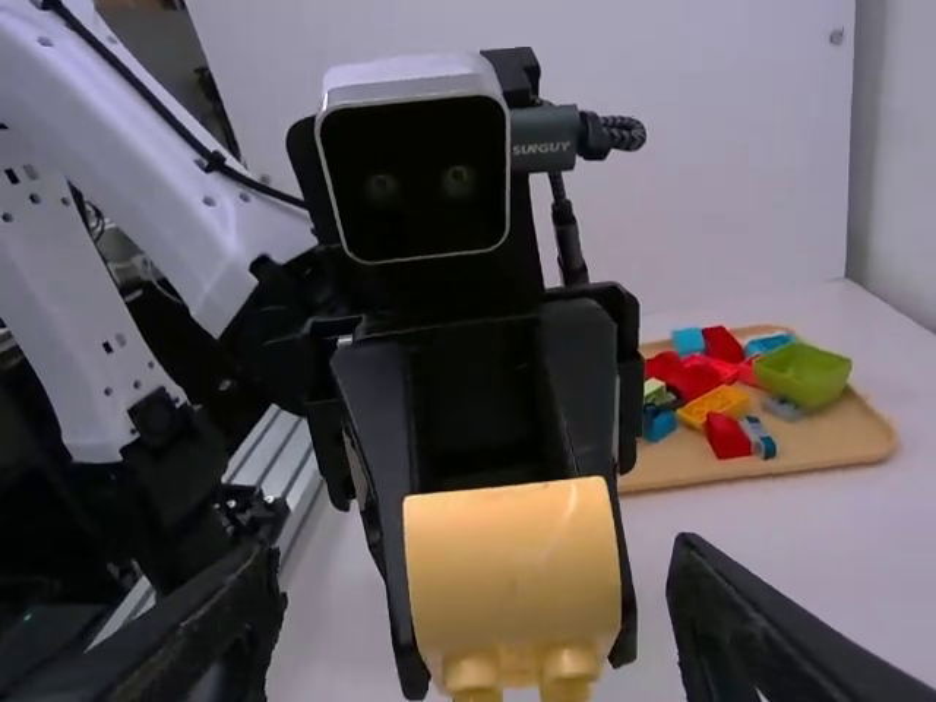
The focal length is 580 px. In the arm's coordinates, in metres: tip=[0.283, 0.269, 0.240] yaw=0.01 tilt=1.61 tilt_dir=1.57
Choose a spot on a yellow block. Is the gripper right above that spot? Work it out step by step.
Yellow block: at (512, 562)
Where the gripper would land: (474, 568)
Gap right in the image ≈ 0.007 m
Gap up in the image ≈ -0.004 m
Image right, in the arm's axes = (cos(yaw), sin(yaw)) = (cos(0.01), sin(0.01)) = (1.000, 0.010)
Image up, in the arm's axes = (-sin(yaw), cos(yaw)) = (-0.010, 1.000)
Move = gap right × image right + gap up × image up = 0.007 × (1.000, 0.010) + (-0.004) × (-0.010, 1.000) = (0.007, -0.004) m
Target = tip + move = (0.283, 0.269) + (0.007, -0.004) = (0.290, 0.265) m
Length of the move = √(0.007² + (-0.004)²) = 0.008 m
Lined up (within 0.02 m)? 0.008 < 0.02, so yes
